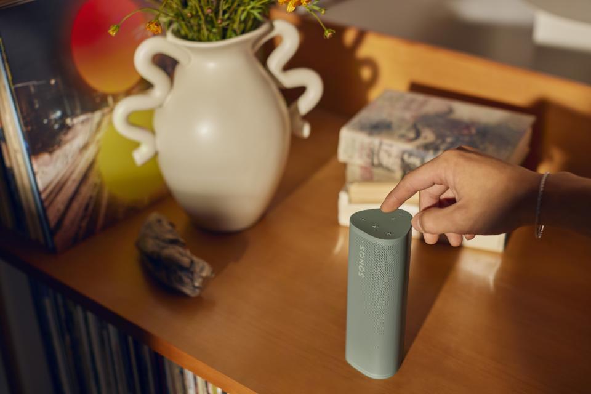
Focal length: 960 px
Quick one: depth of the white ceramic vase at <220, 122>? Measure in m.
~1.078 meters
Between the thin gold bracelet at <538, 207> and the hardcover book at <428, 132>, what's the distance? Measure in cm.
~33.7 centimeters
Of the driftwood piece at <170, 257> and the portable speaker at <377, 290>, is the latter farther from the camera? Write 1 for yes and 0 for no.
0
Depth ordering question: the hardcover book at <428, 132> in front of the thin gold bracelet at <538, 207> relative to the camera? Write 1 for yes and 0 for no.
0
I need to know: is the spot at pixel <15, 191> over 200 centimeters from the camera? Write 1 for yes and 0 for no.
0
